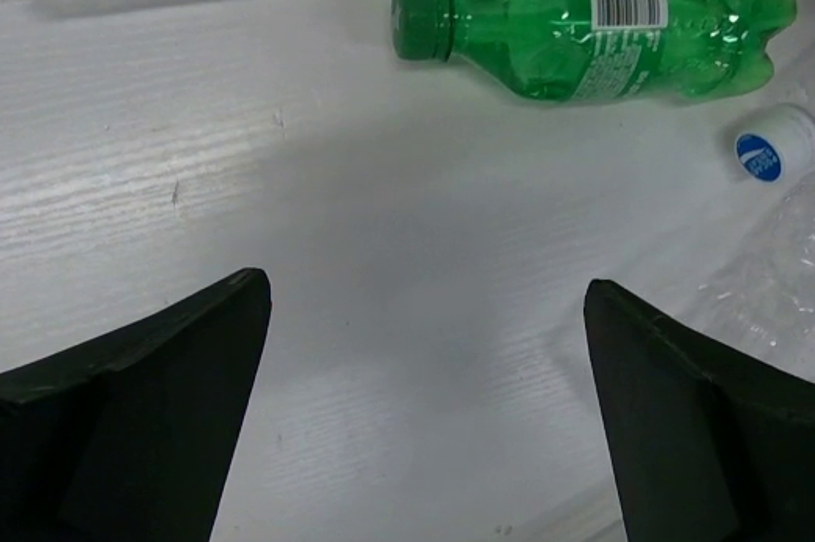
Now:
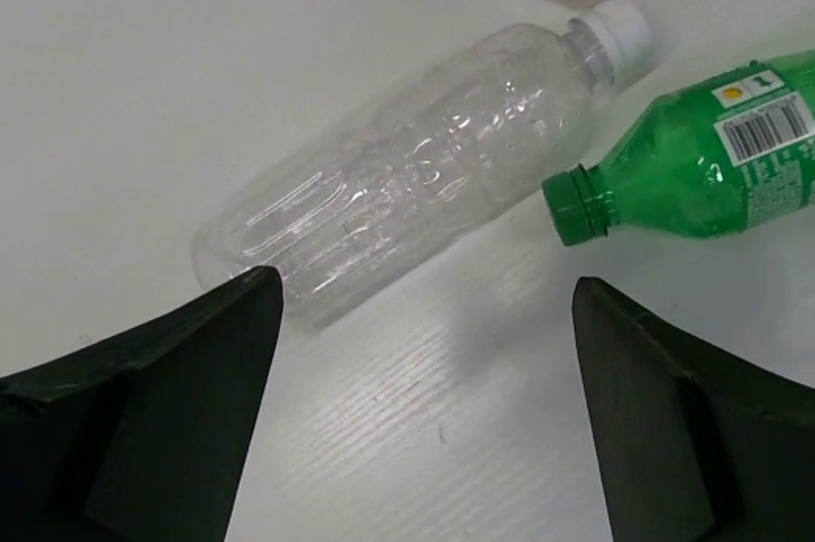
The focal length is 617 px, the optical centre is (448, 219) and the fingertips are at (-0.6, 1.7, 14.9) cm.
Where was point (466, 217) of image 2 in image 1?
out of view
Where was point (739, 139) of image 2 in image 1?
[605, 5]
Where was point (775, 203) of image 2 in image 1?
[604, 82]
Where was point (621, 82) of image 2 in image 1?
out of view
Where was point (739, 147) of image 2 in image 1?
[602, 12]
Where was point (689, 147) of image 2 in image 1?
out of view
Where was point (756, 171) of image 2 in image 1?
[607, 41]
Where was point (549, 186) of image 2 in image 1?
out of view
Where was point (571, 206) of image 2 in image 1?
[425, 15]
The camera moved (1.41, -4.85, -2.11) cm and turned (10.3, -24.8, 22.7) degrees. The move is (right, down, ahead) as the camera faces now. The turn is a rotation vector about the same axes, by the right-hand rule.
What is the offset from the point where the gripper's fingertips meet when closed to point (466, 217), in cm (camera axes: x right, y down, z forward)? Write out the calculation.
In image 1: out of view, so can't triangulate
Depth by eye: about 29.0 cm
Right of the camera = (x - centre x) * depth / focal length = (466 - 448) * 29.0 / 617 = 0.8 cm
Down from the camera = (y - centre y) * depth / focal length = (217 - 219) * 29.0 / 617 = -0.1 cm
Offset = (right, down, depth) - fingertips = (0.8, -0.1, 29.0) - (-0.6, 1.7, 14.9) = (1.4, -1.8, 14.1) cm
Would closing now pinch that exact spot? no
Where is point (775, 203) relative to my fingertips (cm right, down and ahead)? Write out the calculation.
In image 1: (604, 82)
Lens distortion: small
Corrected for the turn = (604, 82) rotated by (-10.3, 24.8, -22.7) degrees = (864, 61)
Parallax in y = 61 - 203 = -142 px
Pixels from centre = 61 - 219 = -158 px
Depth = (focal length * move down - pixels from centre * move ahead) / parallax = (617 * (-4.85) - (-158) * (-2.11)) / (-142) = (-2992.45 - 333.38) / (-142) = -3325.83 / (-142) = 23.4 cm
Right of the camera = (x - centre x) * depth / focal length = (775 - 448) * 23.4 / 617 = 12.4 cm
Down from the camera = (y - centre y) * depth / focal length = (203 - 219) * 23.4 / 617 = -0.6 cm
Offset = (right, down, depth) - fingertips = (12.4, -0.6, 23.4) - (-0.6, 1.7, 14.9) = (13.0, -2.3, 8.5) cm
Would closing now pinch that exact spot? no
